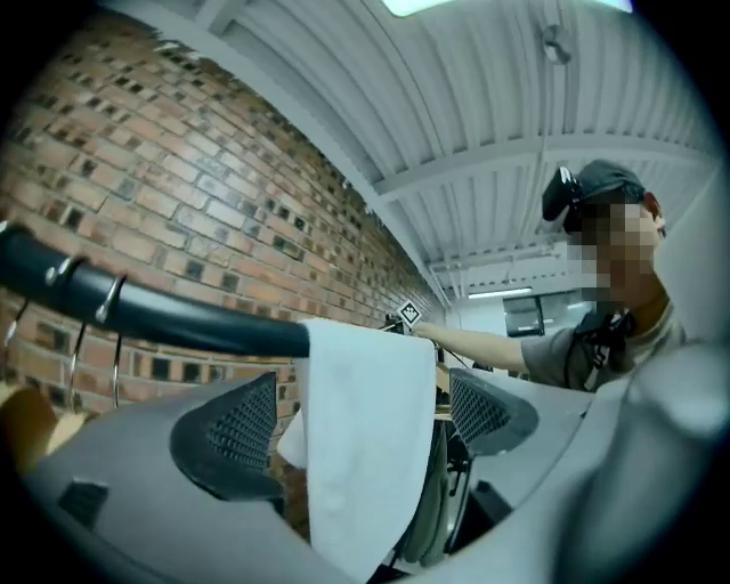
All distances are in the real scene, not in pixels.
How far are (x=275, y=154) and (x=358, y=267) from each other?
0.663 meters

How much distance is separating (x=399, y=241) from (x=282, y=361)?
1.430m

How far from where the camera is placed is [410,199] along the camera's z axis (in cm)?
160.9

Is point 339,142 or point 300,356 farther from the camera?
point 339,142

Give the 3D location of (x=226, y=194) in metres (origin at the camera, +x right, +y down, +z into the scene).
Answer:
(-0.400, -0.283, 0.389)

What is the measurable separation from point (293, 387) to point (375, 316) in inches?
24.88

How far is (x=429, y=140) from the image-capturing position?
1011 millimetres

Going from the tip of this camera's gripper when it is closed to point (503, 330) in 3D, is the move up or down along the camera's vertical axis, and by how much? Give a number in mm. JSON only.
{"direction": "down", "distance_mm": 803}

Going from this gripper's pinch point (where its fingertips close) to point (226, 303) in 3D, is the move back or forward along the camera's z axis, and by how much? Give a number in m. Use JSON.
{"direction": "forward", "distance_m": 0.276}

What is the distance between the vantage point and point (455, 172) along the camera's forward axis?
3.503ft

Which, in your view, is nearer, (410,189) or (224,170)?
(224,170)

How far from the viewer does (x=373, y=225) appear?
3.846 feet

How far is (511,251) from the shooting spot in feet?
6.411

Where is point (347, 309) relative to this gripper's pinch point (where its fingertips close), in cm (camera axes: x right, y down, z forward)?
(-8.2, 3.8, 70.5)

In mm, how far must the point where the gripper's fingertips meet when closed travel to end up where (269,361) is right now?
485

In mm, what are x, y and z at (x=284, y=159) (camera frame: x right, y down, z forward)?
(-320, -539, 570)

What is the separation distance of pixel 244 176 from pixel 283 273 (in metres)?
0.353

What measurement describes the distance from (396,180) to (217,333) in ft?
5.316

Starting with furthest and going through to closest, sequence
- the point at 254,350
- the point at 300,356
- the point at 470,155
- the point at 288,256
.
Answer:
the point at 470,155 → the point at 288,256 → the point at 300,356 → the point at 254,350

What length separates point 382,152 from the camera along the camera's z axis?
1162 mm

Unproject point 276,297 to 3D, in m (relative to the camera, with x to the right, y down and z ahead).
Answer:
(-0.276, 0.021, 0.519)

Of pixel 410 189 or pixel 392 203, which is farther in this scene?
pixel 392 203

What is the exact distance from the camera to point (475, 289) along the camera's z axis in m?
3.530

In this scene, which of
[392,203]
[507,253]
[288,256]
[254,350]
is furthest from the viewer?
[507,253]

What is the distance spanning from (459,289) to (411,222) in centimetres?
208.5

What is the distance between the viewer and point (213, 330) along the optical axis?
6.6cm

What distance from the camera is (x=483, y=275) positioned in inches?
121.47
